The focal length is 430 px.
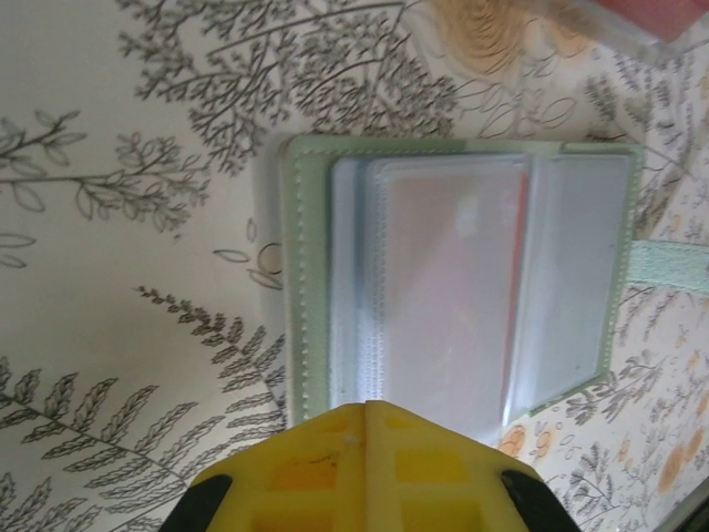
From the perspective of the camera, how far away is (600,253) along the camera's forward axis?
0.556ft

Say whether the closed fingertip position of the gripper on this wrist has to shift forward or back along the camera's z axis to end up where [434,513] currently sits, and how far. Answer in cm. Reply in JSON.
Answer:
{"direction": "back", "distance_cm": 3.4}

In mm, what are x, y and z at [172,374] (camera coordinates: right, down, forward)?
(-39, 23, 91)

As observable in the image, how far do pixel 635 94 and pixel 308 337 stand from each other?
16.4 centimetres

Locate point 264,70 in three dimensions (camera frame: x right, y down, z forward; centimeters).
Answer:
(-1.9, -4.0, 8.8)

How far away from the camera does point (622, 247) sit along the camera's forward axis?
7.01 inches

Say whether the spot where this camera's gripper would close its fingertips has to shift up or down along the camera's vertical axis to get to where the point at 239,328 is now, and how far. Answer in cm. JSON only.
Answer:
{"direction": "up", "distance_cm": 2.0}

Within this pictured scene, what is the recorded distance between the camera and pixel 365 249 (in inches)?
3.88

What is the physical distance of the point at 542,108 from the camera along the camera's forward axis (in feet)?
0.459

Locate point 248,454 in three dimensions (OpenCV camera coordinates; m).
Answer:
(-0.018, 0.031, 0.070)

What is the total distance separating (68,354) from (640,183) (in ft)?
0.707

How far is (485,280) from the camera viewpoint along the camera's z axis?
124 millimetres

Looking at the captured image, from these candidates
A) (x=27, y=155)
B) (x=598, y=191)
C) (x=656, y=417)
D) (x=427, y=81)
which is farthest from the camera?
(x=656, y=417)

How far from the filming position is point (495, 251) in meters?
0.124

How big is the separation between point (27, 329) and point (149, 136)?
0.132 feet

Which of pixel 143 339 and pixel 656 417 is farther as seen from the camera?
pixel 656 417

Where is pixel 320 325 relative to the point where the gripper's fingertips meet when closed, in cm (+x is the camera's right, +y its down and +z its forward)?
(-1.1, -2.1, 0.8)

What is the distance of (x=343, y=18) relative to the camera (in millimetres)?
95

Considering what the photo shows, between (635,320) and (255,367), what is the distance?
0.672 ft

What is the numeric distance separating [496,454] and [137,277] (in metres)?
0.072

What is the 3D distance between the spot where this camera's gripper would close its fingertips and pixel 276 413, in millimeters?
27

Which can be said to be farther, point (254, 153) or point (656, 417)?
point (656, 417)

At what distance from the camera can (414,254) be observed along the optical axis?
0.345ft

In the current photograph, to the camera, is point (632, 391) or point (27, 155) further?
point (632, 391)

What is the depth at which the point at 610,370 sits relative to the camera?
217 millimetres

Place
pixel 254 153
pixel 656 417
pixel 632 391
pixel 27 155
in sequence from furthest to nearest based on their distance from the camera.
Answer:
pixel 656 417
pixel 632 391
pixel 254 153
pixel 27 155

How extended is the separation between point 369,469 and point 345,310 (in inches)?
1.69
